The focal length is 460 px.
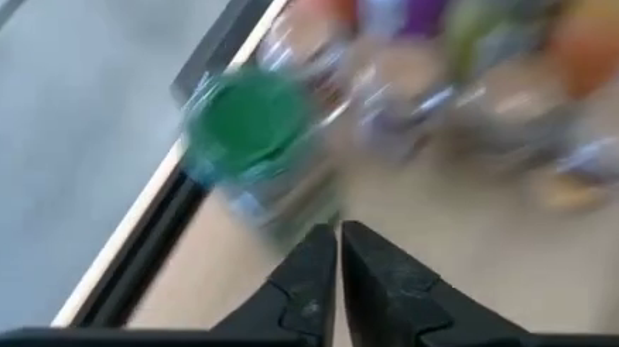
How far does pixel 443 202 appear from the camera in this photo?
0.233 metres

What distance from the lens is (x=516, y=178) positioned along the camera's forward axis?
0.234m

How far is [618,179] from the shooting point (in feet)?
0.659

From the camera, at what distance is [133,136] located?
1295 millimetres

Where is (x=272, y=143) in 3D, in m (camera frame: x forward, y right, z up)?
(0.144, -0.012, 0.010)

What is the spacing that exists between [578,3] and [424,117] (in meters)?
0.079

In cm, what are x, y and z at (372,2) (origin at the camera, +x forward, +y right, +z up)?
(24.2, 3.3, 9.2)

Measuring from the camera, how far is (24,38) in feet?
4.963

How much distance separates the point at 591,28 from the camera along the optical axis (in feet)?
0.649

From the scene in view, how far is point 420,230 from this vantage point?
22.9cm

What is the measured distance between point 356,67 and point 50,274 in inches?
47.31

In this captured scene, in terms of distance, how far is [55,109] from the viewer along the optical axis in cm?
137.1

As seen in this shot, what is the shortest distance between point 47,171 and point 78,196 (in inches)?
5.67

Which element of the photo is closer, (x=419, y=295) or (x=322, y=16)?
(x=419, y=295)

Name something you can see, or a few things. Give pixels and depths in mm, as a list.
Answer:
- green-lidded jar [252,130]: 146 mm

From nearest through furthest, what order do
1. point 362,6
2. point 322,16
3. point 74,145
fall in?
point 322,16 → point 362,6 → point 74,145

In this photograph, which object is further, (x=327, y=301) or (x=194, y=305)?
(x=194, y=305)
